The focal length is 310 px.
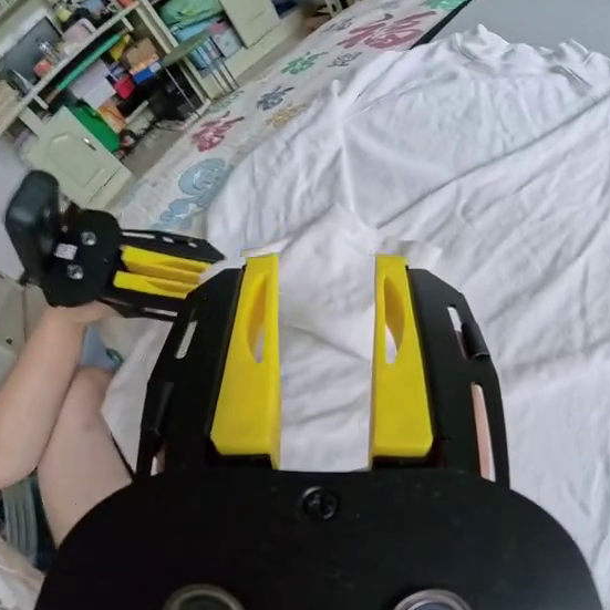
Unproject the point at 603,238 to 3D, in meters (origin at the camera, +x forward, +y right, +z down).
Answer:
(0.162, 0.221, -0.042)

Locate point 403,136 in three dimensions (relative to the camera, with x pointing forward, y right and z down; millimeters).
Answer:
(297, 106, -181)

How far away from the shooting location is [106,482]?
0.292m

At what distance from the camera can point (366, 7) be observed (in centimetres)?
63.4

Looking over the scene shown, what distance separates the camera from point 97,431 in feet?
1.065

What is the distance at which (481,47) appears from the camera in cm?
29.8

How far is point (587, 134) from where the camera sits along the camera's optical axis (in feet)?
0.637

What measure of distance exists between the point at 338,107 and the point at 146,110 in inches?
96.55

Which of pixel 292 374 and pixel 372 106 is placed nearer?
pixel 292 374

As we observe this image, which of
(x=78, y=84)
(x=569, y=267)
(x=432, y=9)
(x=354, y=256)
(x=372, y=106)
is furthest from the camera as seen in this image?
(x=78, y=84)

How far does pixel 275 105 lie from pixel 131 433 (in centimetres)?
55.2

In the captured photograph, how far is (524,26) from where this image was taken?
1.015ft

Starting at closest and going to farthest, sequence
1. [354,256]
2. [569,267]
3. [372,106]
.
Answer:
1. [569,267]
2. [354,256]
3. [372,106]

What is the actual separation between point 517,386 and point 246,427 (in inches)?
7.05

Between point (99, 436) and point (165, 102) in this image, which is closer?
point (99, 436)

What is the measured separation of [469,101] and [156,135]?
2.480 m

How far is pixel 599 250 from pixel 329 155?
28.4 cm

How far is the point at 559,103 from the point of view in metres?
0.221

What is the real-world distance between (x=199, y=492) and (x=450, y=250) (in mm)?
225

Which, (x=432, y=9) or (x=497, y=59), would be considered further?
(x=432, y=9)

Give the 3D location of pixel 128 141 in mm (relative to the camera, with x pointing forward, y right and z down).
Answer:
(2077, -1443, -1261)

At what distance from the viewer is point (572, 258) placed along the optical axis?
17.1 centimetres

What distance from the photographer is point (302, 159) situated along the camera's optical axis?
0.345 metres
